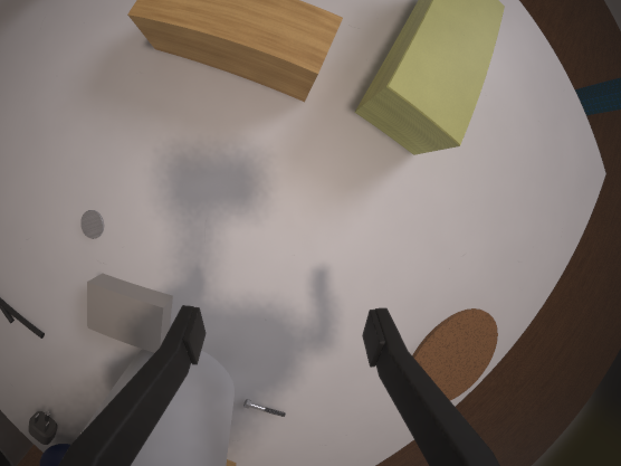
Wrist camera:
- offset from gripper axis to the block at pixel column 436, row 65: 2.9 in to the right, 3.9 in up
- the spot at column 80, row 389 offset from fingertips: 6.7 in to the left, 5.0 in down, 0.3 in forward
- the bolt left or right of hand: left
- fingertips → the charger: 11.6 in
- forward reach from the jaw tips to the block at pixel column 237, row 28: 2.4 in
